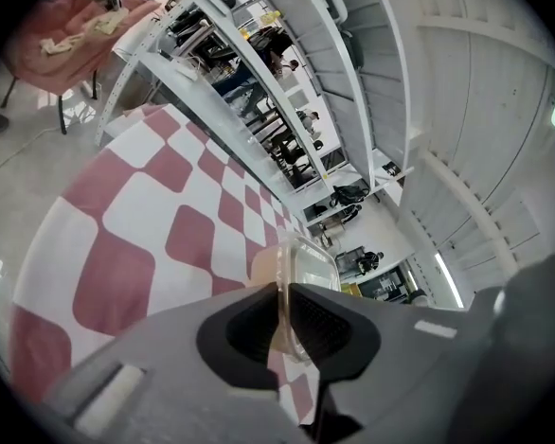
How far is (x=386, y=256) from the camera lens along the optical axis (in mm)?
4152

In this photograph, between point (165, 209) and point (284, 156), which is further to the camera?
point (284, 156)

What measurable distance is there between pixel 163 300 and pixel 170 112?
36.7 centimetres

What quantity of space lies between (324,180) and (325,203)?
5.124 m

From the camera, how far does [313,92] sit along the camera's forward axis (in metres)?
5.975

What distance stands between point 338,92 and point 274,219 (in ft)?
3.898

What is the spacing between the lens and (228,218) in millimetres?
275

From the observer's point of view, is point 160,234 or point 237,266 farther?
point 237,266

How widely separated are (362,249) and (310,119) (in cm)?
468.5

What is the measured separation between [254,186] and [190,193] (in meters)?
0.255

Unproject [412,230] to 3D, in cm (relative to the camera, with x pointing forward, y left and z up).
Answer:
(339.4, -414.1, -30.9)

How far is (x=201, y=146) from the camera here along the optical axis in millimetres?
289

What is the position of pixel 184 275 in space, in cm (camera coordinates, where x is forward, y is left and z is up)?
(15.3, 11.3, -6.6)

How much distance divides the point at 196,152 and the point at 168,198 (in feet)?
0.485

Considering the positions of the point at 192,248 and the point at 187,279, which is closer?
the point at 187,279

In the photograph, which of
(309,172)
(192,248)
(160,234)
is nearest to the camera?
(160,234)

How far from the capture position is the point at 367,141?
3.003 feet

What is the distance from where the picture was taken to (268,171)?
1340 mm

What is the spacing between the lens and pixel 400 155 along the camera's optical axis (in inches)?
45.15

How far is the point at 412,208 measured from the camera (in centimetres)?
295.5

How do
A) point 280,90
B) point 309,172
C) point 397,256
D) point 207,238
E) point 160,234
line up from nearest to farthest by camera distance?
point 160,234
point 207,238
point 280,90
point 309,172
point 397,256

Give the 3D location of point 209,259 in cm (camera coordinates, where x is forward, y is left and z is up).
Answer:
(19.7, 9.9, -5.6)

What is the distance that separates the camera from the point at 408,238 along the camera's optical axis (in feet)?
12.673
